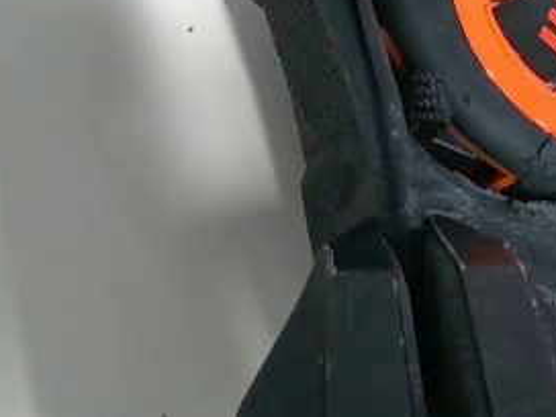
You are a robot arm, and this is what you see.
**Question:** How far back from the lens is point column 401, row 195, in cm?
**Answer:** Maybe 9.5 cm.

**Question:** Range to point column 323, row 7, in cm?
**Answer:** Roughly 10.2 cm.

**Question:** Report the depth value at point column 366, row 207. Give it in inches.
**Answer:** Roughly 3.8 in from the viewpoint.

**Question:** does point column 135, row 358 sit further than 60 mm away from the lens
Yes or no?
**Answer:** yes

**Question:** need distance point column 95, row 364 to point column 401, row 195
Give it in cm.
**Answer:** The distance is about 4.9 cm.

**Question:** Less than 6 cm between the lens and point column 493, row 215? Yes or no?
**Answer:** no

